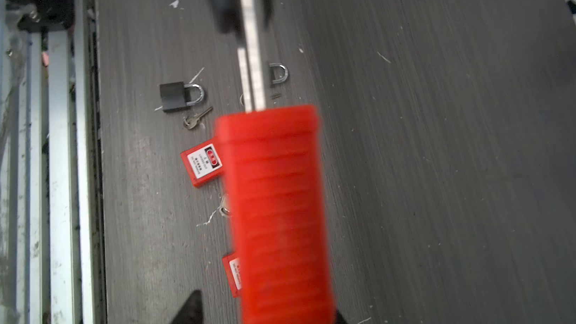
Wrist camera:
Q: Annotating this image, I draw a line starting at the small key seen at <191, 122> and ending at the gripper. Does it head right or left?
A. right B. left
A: A
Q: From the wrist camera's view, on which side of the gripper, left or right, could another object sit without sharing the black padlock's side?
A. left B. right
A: B
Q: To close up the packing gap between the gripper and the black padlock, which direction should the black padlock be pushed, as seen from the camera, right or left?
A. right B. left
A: A
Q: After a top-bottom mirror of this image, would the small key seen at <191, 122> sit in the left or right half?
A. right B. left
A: B
